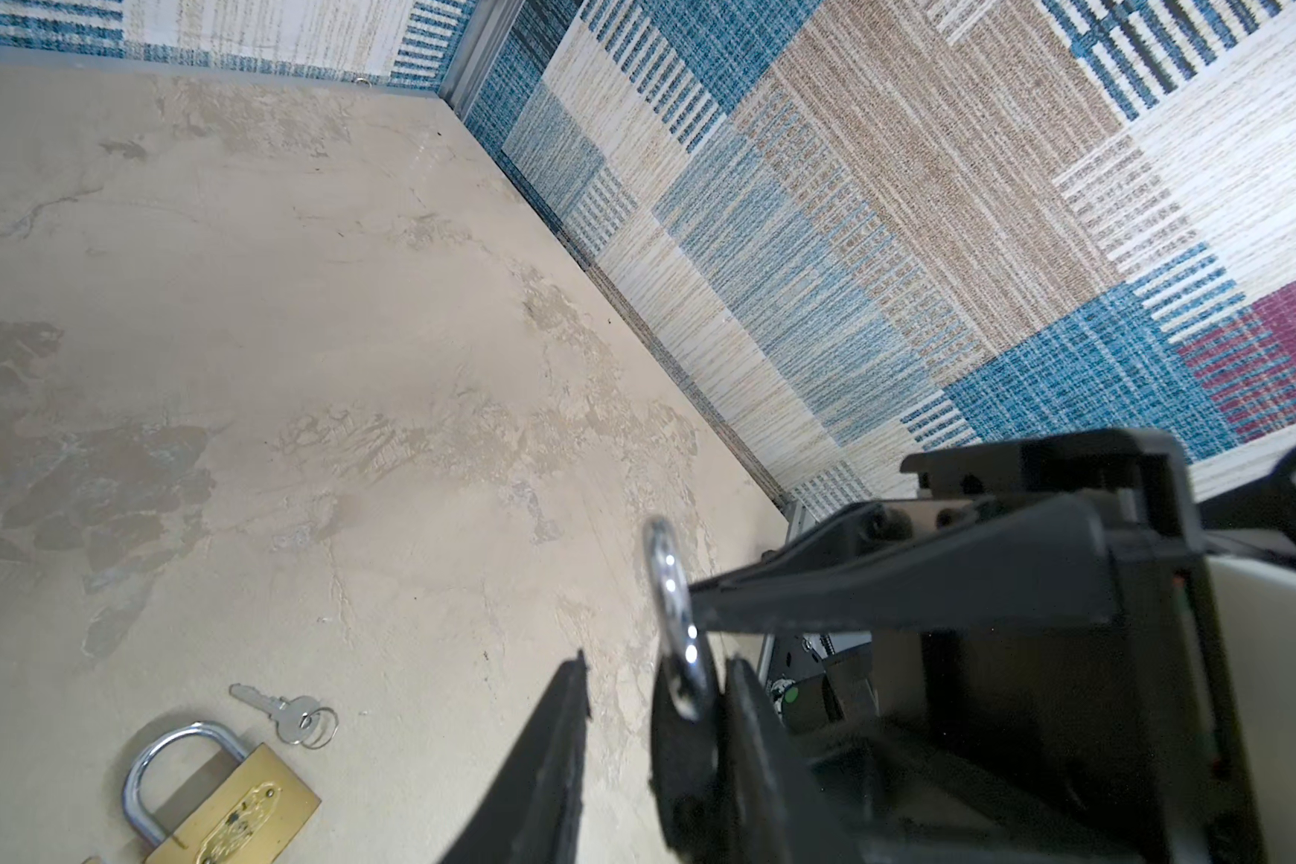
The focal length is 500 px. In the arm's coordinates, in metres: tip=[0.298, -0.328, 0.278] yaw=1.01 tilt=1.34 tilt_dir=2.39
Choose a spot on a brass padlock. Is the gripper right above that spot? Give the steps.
Brass padlock: at (259, 810)
Spot straight below the gripper: (650, 691)
Error right in the image: about -0.026 m
Error up in the image: about 0.013 m, after correcting for the viewing angle (in raw pixels, the point is below the landing spot)
Image right, in the arm's axes = (cos(yaw), sin(yaw)) = (cos(1.01), sin(1.01)) = (0.532, 0.847)
Image up, in the arm's axes = (-sin(yaw), cos(yaw)) = (-0.847, 0.532)
Move = error right * image right + error up * image up = -0.026 * (0.532, 0.847) + 0.013 * (-0.847, 0.532) = (-0.025, -0.015) m
New position = tip + move = (0.298, -0.328) + (-0.025, -0.015) = (0.273, -0.343) m
Distance to move = sqrt((-0.025)^2 + (-0.015)^2) = 0.029 m
Lined up (within 0.02 m)? 0.029 >= 0.02, so no
